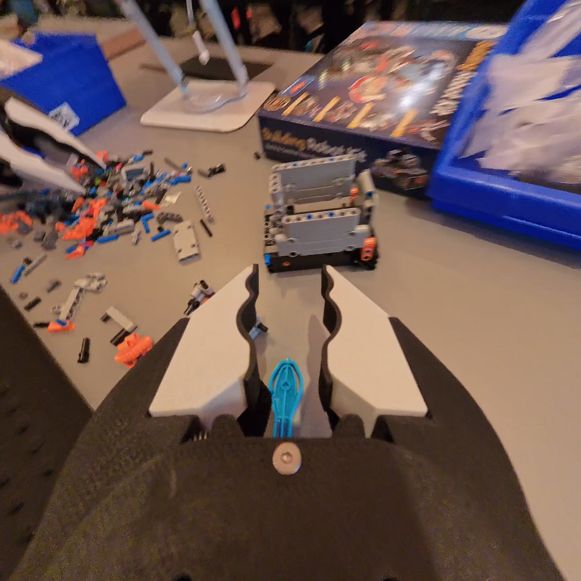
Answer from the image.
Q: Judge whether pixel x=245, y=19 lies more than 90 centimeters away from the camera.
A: Yes.
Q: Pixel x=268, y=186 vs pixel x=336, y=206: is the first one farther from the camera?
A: Yes.
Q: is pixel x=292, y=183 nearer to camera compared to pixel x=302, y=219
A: No.
